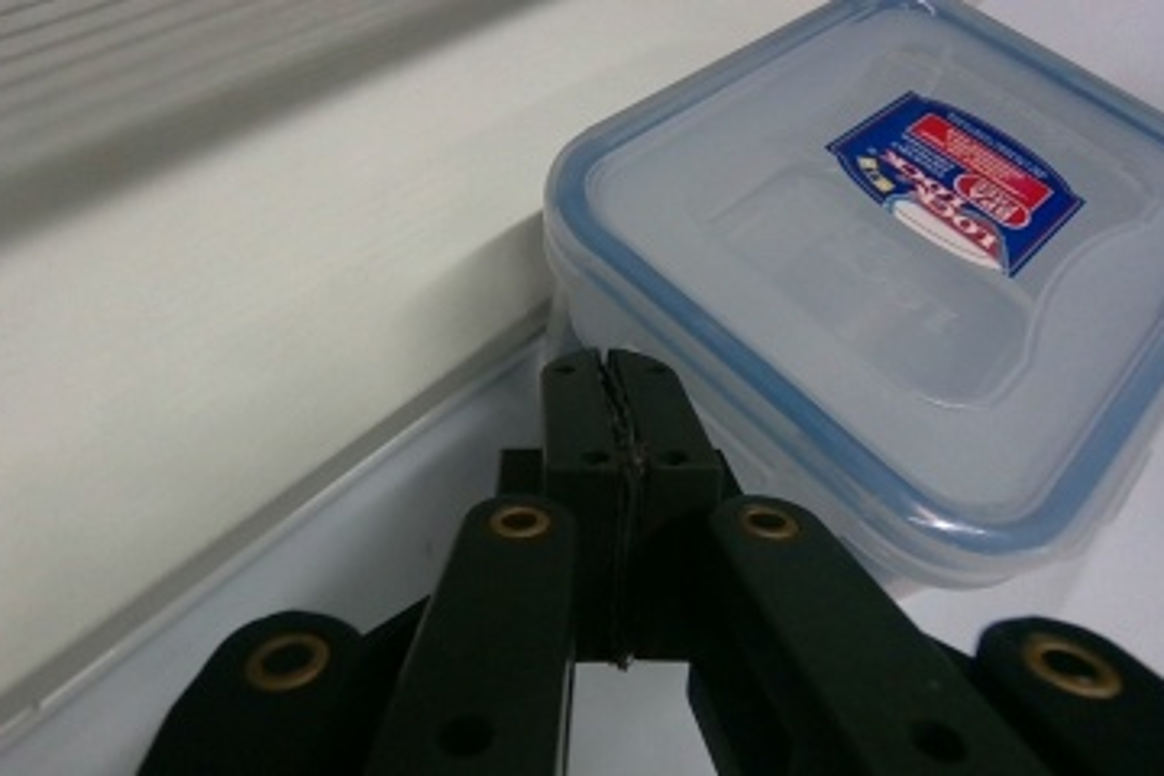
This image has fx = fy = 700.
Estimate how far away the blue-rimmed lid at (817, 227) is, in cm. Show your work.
Physical size ≈ 9.4 cm
Opposite edges: (619, 115), (1161, 423)
Apparent size = sqrt((1161 - 619)^2 + (423 - 115)^2) = 623 px
Depth = focal length * physical size / apparent size = 700 * 9.4 / 623 = 10.6 cm
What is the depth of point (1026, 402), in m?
0.098
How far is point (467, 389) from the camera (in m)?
0.145
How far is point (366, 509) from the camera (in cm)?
13.1
